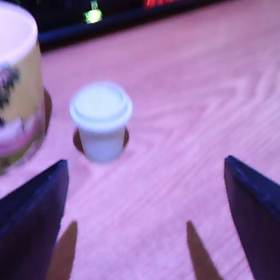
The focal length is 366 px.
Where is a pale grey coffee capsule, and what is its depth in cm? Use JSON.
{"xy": [100, 120], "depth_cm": 20.4}
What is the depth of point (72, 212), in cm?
20.1
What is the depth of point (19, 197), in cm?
9.9
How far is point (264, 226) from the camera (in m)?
0.093
